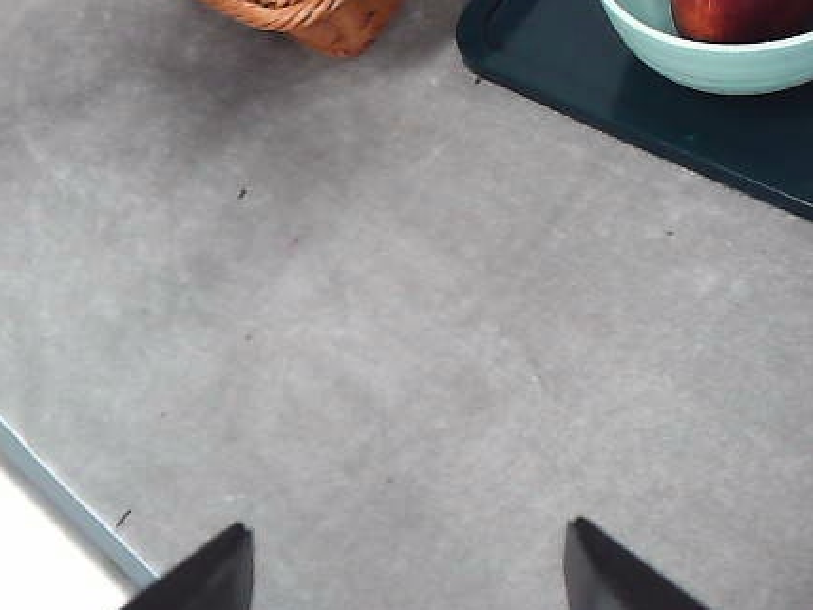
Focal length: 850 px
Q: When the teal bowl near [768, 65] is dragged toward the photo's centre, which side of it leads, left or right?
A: left
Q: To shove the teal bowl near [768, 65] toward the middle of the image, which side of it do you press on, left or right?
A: right
